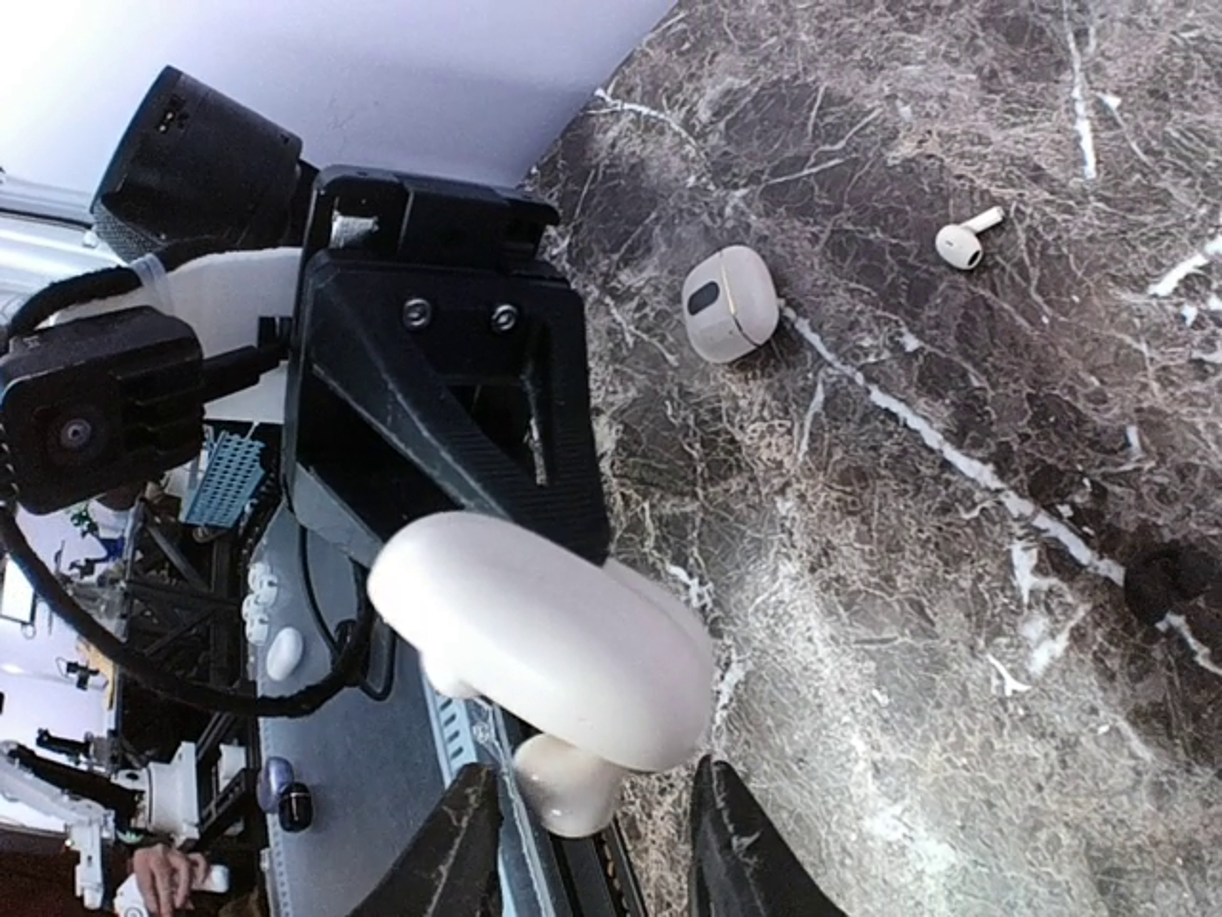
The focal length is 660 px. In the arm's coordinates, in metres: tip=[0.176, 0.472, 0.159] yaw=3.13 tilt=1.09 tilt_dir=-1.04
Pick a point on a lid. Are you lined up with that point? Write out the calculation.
Lid: pixel (554, 639)
Going straight down, the gripper lands at: (595, 792)
Offset right in the picture ≈ 0.015 m, after correcting for the viewing angle (in raw pixels, the point is left of the landing spot)
Offset up in the picture ≈ 0.021 m
Picture right, in the arm's axes = (cos(yaw), sin(yaw)) = (cos(3.13), sin(3.13)) = (-1.000, 0.012)
Picture up, in the arm's axes = (-sin(yaw), cos(yaw)) = (-0.012, -1.000)
Move = offset right * picture right + offset up * picture up = 0.015 * (-1.000, 0.012) + 0.021 * (-0.012, -1.000) = (-0.015, -0.021) m
New position = tip + move = (0.176, 0.472) + (-0.015, -0.021) = (0.161, 0.451) m
Length of the move = sqrt((-0.015)^2 + (-0.021)^2) = 0.026 m
Lined up (within 0.02 m)? 0.026 >= 0.02, so no
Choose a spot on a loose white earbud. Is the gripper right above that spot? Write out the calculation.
Loose white earbud: pixel (969, 237)
Going straight down, the gripper lands at: (595, 792)
Offset right in the picture ≈ 0.064 m
Offset up in the picture ≈ 0.170 m
Picture right, in the arm's axes = (cos(yaw), sin(yaw)) = (cos(3.13), sin(3.13)) = (-1.000, 0.012)
Picture up, in the arm's axes = (-sin(yaw), cos(yaw)) = (-0.012, -1.000)
Move = offset right * picture right + offset up * picture up = 0.064 * (-1.000, 0.012) + 0.170 * (-0.012, -1.000) = (-0.066, -0.169) m
New position = tip + move = (0.176, 0.472) + (-0.066, -0.169) = (0.110, 0.303) m
Length of the move = sqrt((-0.066)^2 + (-0.169)^2) = 0.181 m
Lined up (within 0.02 m)? 0.181 >= 0.02, so no
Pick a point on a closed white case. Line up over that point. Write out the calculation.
Closed white case: pixel (730, 300)
Going straight down, the gripper lands at: (595, 792)
Offset right in the picture ≈ -0.039 m, after correcting for the viewing angle (in raw pixels, the point is right of the landing spot)
Offset up in the picture ≈ 0.183 m
Picture right, in the arm's axes = (cos(yaw), sin(yaw)) = (cos(3.13), sin(3.13)) = (-1.000, 0.012)
Picture up, in the arm's axes = (-sin(yaw), cos(yaw)) = (-0.012, -1.000)
Move = offset right * picture right + offset up * picture up = -0.039 * (-1.000, 0.012) + 0.183 * (-0.012, -1.000) = (0.037, -0.183) m
New position = tip + move = (0.176, 0.472) + (0.037, -0.183) = (0.213, 0.289) m
Length of the move = sqrt(0.037^2 + (-0.183)^2) = 0.187 m
Already lined up (within 0.02 m)? 0.187 >= 0.02, so no
